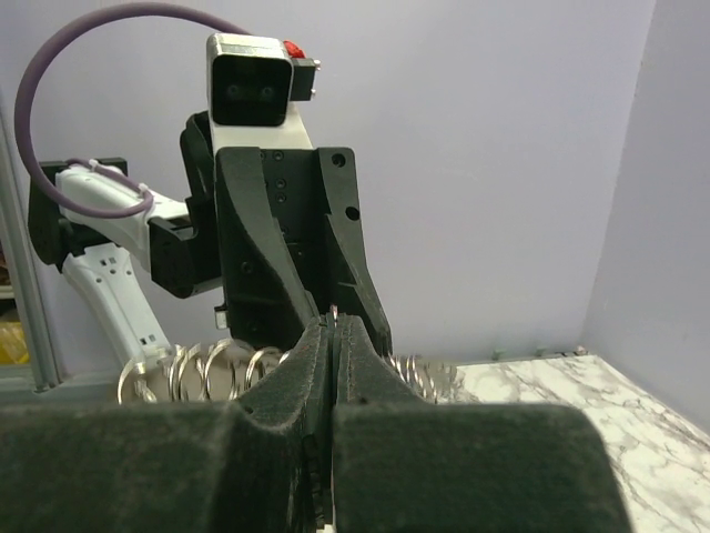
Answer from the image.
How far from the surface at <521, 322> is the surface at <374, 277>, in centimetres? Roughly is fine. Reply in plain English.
A straight line from the surface at <374, 277> to the surface at <521, 322> would be 35cm long.
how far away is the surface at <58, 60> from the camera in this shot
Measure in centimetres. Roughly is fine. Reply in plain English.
From the viewpoint of this photo, the surface at <58, 60> is 59cm away.
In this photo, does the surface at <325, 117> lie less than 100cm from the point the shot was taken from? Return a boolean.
True
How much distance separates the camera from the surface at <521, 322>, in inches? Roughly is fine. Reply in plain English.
The distance between the lens and the surface at <521, 322> is 36in.
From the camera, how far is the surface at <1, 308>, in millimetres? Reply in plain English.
Looking through the camera, the surface at <1, 308> is about 1859mm away.
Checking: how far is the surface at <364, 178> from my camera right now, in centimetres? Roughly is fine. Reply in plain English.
From the viewpoint of this photo, the surface at <364, 178> is 74cm away.
